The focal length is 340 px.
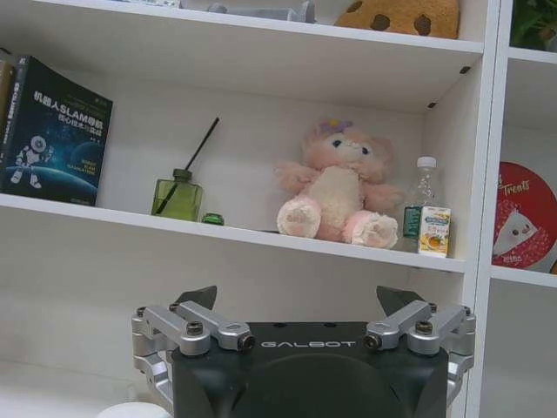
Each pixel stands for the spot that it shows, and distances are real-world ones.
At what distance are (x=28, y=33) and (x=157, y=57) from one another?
0.244m

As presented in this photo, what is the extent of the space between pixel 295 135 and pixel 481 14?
0.384 m

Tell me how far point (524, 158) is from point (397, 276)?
1.227ft

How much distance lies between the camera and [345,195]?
2.008 ft

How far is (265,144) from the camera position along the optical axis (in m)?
0.750

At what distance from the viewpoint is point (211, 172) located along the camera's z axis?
74.8 cm

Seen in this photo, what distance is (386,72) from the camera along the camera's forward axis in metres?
0.604

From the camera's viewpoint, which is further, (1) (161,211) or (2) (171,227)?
(1) (161,211)

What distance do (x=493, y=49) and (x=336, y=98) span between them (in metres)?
0.294

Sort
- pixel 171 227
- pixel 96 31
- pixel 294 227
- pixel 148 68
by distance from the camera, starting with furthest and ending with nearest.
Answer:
pixel 148 68
pixel 96 31
pixel 294 227
pixel 171 227

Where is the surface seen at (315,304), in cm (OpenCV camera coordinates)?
(7.5, 18.7, 71.3)

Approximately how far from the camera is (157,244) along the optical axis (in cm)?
73.6

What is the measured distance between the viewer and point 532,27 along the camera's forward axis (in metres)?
0.618

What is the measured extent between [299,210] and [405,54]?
0.305 meters

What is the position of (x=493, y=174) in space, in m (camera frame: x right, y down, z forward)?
(0.313, -0.058, 0.498)

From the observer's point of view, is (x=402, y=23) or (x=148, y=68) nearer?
(x=402, y=23)

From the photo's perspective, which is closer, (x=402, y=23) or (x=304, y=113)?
(x=402, y=23)

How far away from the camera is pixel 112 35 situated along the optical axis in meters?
0.609

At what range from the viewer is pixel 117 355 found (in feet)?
2.345

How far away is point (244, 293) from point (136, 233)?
0.250 m

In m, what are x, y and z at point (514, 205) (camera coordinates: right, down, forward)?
(0.449, -0.016, 0.648)

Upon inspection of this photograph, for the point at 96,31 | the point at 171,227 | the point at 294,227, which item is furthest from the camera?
the point at 96,31

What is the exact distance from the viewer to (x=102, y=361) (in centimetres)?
71.4
